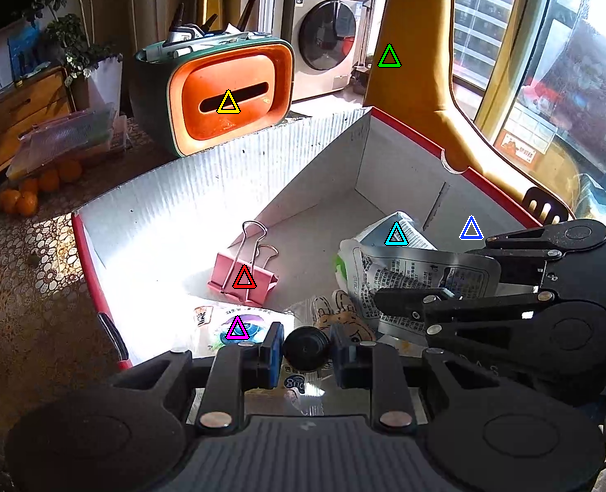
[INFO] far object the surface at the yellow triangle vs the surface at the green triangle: The surface at the green triangle
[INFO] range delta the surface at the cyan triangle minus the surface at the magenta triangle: 43 millimeters
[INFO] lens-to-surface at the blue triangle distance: 242 millimeters
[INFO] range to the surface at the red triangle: 238 millimeters
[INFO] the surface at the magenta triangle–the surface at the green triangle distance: 566 millimeters
